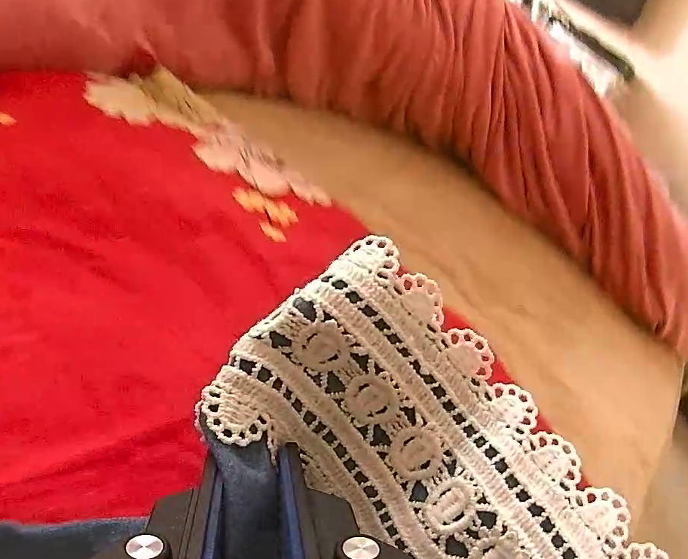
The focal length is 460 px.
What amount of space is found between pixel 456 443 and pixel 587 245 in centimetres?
57.8

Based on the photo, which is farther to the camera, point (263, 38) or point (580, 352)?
point (263, 38)

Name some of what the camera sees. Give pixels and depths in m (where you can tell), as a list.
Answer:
- red floral blanket (25, 321): 0.199 m
- white crochet lace hem (409, 411)

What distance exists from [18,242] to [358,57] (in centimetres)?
45.1

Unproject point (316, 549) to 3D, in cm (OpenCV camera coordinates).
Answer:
(-0.3, 4.8, 7.4)

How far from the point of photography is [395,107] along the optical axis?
1.986ft

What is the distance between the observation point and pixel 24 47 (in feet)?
1.119

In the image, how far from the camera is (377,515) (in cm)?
10.3

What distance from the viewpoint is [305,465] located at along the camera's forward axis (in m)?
0.107

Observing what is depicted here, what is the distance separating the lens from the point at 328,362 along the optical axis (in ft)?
0.384

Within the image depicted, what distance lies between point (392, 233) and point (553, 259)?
0.286 meters

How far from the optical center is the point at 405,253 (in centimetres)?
40.3

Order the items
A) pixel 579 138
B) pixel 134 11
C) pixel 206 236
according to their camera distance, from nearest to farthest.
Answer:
pixel 206 236, pixel 134 11, pixel 579 138

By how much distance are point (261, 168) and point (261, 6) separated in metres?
0.249

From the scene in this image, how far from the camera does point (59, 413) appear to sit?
17.3 centimetres

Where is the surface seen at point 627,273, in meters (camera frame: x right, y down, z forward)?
(0.395, -0.025, 0.560)

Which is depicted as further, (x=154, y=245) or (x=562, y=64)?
(x=562, y=64)

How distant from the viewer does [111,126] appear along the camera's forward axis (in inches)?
13.85
